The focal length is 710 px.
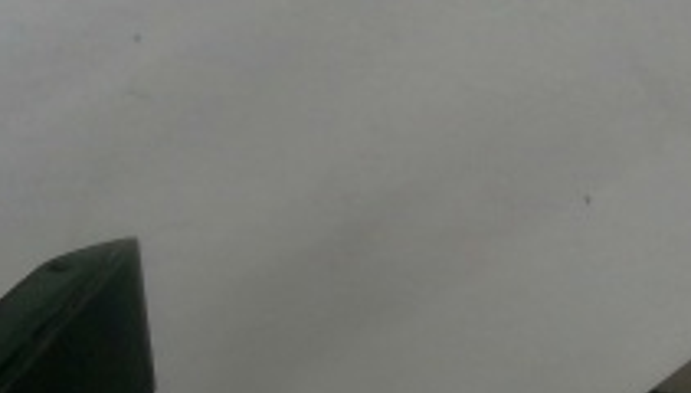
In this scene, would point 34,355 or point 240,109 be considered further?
point 240,109

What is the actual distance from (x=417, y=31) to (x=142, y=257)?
0.301 feet

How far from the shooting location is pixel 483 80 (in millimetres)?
190

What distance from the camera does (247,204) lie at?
0.183 m

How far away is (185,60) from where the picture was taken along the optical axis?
182 mm

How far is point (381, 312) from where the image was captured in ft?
0.607

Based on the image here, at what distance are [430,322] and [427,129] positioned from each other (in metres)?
0.051

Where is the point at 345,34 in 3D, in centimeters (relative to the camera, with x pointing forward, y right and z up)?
(18.7, 0.0, 4.2)

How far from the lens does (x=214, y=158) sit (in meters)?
0.182

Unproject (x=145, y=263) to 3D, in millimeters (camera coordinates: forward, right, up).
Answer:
(180, -50, -17)

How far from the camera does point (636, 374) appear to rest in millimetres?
192

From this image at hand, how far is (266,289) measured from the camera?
182mm

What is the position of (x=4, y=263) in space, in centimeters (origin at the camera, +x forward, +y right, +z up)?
(17.6, -8.3, -1.7)

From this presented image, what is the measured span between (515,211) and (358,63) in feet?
0.188

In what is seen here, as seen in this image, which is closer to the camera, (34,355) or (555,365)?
(34,355)

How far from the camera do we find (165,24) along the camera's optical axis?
182 mm

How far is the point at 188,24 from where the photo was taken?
183mm

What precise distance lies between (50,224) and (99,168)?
0.71 inches
